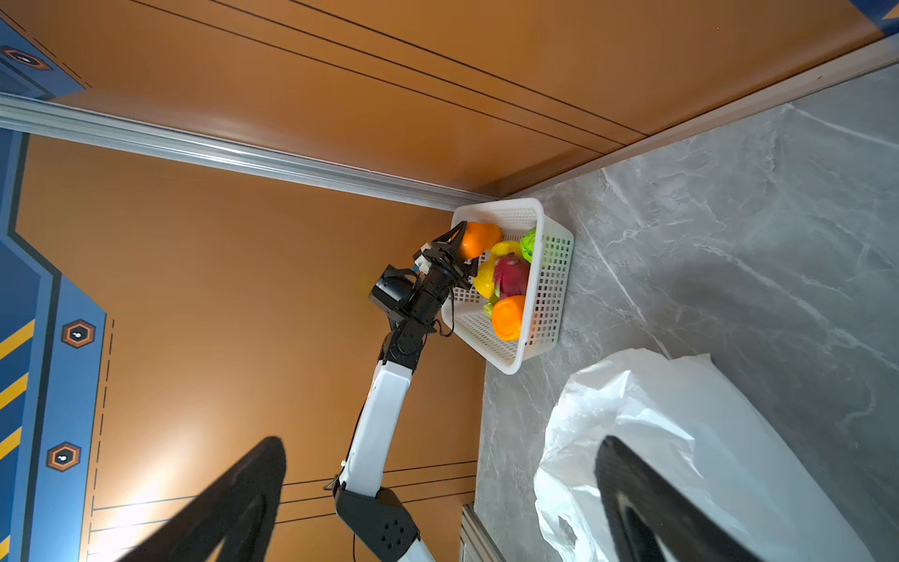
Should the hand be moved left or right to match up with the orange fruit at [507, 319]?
Right
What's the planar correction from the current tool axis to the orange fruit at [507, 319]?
11.6 centimeters to the right, then 20.7 centimeters down
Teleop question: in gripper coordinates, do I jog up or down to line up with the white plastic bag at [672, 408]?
Down
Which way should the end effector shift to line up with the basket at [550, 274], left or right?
Right
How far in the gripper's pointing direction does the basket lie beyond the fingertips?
Approx. 38.3 centimeters
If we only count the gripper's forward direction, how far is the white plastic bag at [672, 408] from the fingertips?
Approx. 11.2 centimeters
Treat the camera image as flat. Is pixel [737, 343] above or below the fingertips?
Above
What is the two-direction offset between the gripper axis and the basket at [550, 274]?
18.3 centimeters to the right, then 14.0 centimeters down
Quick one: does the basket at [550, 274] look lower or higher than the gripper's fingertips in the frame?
Higher
